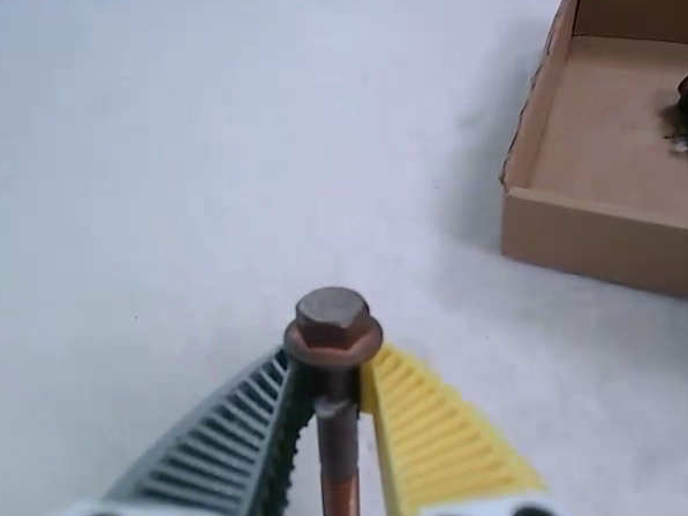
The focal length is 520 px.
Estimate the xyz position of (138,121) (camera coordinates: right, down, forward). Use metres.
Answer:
(-0.119, -0.079, 0.303)

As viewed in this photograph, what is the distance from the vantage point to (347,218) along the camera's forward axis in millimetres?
237

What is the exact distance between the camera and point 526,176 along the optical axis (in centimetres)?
21.3

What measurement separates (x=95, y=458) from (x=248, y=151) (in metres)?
0.157

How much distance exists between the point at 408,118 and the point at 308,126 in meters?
0.053

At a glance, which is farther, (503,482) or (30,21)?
(30,21)

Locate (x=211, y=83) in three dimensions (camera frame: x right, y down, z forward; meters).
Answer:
(-0.078, -0.103, 0.309)

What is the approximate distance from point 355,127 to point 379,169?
0.033 m

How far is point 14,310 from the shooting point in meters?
0.246

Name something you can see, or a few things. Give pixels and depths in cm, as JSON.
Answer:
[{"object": "copper bolt", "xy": [332, 356], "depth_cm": 10.6}]

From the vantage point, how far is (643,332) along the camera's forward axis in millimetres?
183

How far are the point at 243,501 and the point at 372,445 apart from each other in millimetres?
105

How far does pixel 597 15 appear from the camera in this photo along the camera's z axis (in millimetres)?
257

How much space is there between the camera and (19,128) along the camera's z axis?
0.323 metres

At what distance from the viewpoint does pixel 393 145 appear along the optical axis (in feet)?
0.837

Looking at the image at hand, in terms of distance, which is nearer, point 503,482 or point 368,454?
point 503,482

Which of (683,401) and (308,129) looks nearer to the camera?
(683,401)

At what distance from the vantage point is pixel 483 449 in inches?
3.48
